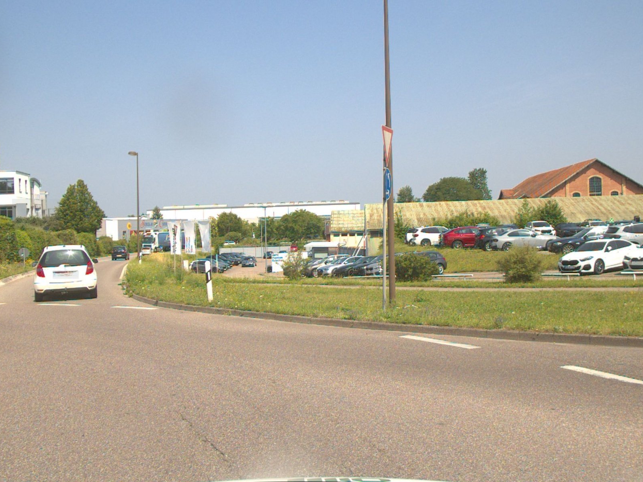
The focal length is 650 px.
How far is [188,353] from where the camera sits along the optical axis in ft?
29.9

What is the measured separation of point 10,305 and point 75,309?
11.2 ft

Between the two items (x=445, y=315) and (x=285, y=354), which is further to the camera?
(x=445, y=315)

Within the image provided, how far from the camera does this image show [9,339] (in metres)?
11.0

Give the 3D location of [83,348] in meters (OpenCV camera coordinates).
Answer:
(-3.70, 1.59, 9.99)

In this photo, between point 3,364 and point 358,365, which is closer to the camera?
point 358,365

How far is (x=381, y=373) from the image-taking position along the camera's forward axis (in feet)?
24.9

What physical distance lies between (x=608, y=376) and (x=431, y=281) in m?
19.1

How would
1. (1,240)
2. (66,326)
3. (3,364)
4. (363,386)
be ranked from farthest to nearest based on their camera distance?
1. (1,240)
2. (66,326)
3. (3,364)
4. (363,386)

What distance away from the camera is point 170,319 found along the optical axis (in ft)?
44.1

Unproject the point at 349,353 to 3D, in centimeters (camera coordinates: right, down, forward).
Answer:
(39, 149, 907)

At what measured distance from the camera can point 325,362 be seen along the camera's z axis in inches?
328

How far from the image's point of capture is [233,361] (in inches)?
338

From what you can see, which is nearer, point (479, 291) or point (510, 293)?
point (510, 293)

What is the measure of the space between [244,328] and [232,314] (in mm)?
2287

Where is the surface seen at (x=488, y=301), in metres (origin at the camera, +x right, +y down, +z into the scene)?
(4.35, 1.50, 17.09)

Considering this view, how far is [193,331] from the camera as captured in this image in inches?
455

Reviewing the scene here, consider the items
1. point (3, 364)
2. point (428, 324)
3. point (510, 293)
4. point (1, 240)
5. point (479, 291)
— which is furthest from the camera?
point (1, 240)

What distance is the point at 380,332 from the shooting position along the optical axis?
10967mm

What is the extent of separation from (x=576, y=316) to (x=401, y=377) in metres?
5.52

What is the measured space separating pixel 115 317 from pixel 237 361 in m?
6.43

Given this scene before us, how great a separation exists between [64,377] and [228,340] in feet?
10.4

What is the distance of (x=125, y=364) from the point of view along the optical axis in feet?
28.0
